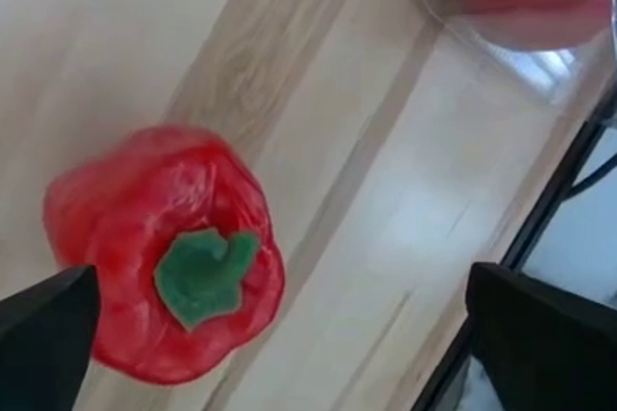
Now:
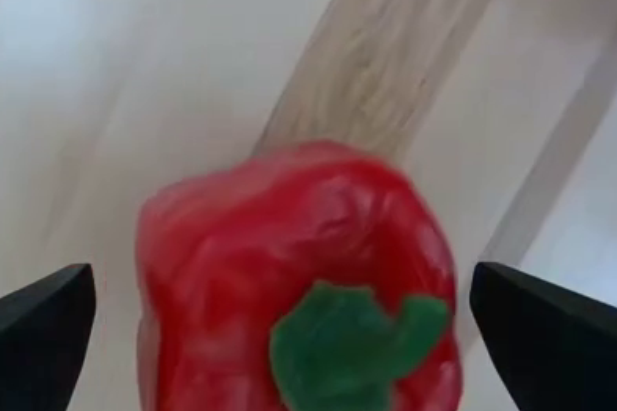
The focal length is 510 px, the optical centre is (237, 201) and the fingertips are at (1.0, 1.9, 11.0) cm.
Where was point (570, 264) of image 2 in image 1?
[382, 203]
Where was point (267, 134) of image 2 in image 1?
[164, 120]
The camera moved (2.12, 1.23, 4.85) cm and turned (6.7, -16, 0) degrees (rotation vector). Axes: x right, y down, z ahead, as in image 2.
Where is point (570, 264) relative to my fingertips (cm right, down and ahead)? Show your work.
In image 1: (382, 203)
Lens distortion: small, but the point shifts too little to triangulate reliably
Estimated depth ≈ 18.8 cm
Right of the camera = (x − centre x) × depth ÷ focal length = (570 − 237) × 18.8 ÷ 510 = 12.3 cm
Down from the camera = (y − centre y) × depth ÷ focal length = (264 − 201) × 18.8 ÷ 510 = 2.3 cm
From the fingertips = (right, down, depth) − fingertips = (12.3, 2.3, 18.8) − (1.0, 1.9, 11.0) = (11.3, 0.4, 7.8) cm
Between the fingers? no
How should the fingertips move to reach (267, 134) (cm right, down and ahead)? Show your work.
In image 1: (164, 120)
Lens distortion: small
With the camera's turn undone = (164, 120) rotated by (-6.7, 16, 0) degrees = (308, 181)
Parallax in y = 181 − 134 = 47 px
Pixels from centre = 181 − 201 = -20 px
Depth = (focal length × move down − pixels from centre × move ahead) ÷ parallax = (510 × 1.23 − (-20) × 4.85) ÷ 47 = (627.3 − (-97)) ÷ 47 = 724.3 ÷ 47 = 15.4 cm
Right of the camera = (x − centre x) × depth ÷ focal length = (267 − 237) × 15.4 ÷ 510 = 0.9 cm
Down from the camera = (y − centre y) × depth ÷ focal length = (134 − 201) × 15.4 ÷ 510 = -2.0 cm
From the fingertips = (right, down, depth) − fingertips = (0.9, -2.0, 15.4) − (1.0, 1.9, 11.0) = (-0.1, -3.9, 4.4) cm
Between the fingers? no
